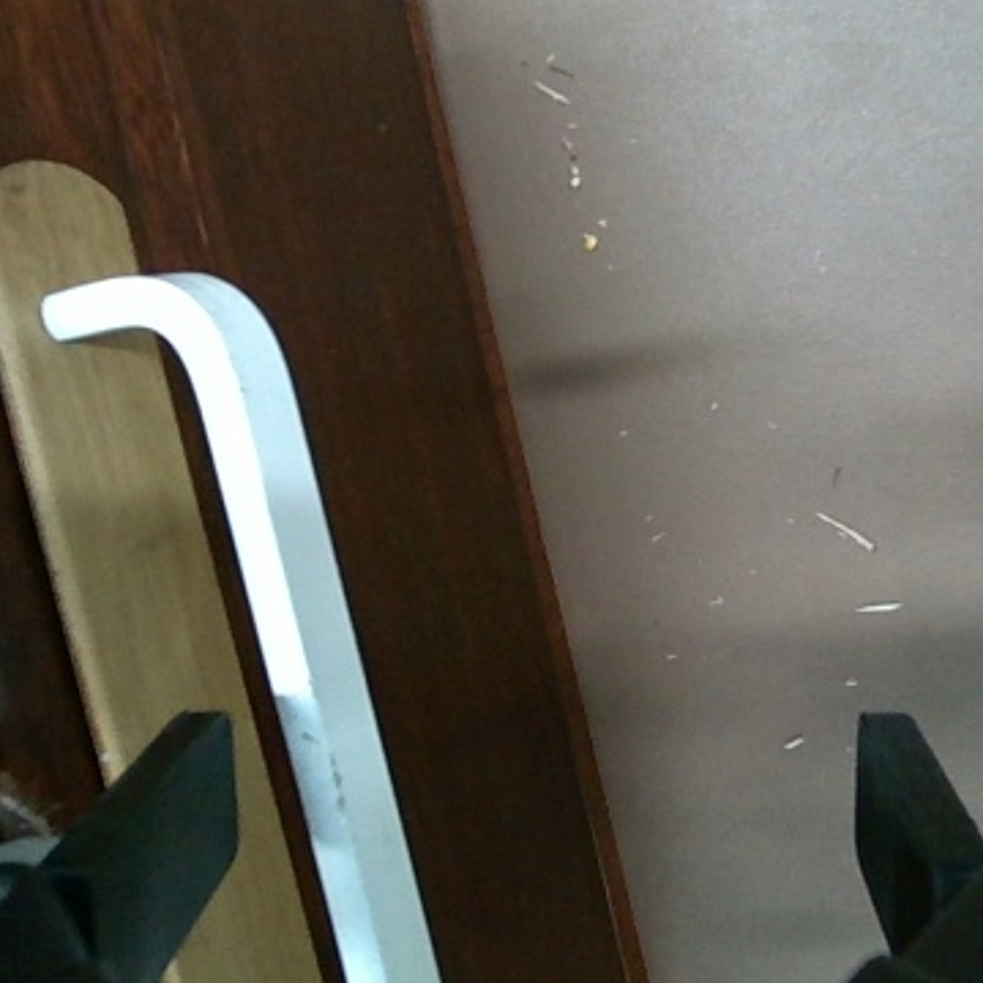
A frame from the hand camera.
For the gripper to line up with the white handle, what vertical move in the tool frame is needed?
6.5 centimeters up
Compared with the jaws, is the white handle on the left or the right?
left
